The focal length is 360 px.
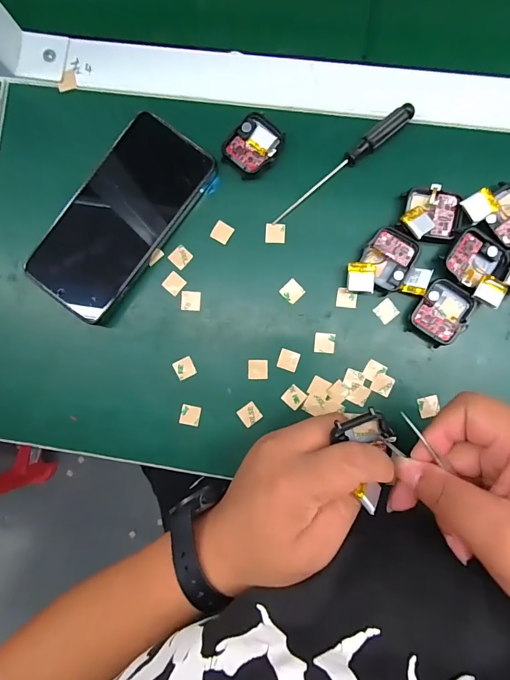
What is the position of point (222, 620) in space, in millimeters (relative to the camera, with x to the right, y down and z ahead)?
(-18, 154, 200)

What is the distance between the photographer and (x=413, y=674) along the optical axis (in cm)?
18.8

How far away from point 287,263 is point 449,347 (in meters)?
0.140

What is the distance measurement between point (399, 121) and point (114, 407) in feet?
1.035

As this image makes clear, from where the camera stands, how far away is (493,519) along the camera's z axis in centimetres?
17.9

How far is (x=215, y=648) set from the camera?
18.2 cm

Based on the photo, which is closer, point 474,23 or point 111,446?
point 111,446

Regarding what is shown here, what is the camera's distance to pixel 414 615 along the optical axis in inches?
8.30

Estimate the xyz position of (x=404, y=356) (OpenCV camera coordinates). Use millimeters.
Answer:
(116, 13, 283)

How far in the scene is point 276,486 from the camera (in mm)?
205

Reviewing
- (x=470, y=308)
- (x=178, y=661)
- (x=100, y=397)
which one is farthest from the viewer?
(x=100, y=397)

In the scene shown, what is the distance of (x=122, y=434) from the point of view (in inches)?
11.69

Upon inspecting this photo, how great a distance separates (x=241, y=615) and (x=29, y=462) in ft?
2.965

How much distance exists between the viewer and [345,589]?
0.221 m

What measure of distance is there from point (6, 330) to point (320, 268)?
0.263m

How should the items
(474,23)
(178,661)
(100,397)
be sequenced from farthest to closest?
(474,23) → (100,397) → (178,661)

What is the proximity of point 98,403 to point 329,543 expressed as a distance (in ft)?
0.671

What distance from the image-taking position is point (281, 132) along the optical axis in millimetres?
284

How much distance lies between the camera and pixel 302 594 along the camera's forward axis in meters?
0.220

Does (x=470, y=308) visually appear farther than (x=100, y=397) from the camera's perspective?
No

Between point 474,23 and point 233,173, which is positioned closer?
point 233,173

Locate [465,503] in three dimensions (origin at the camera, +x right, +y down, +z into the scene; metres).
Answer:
(0.109, 0.085, 0.189)

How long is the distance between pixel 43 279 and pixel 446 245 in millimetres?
311
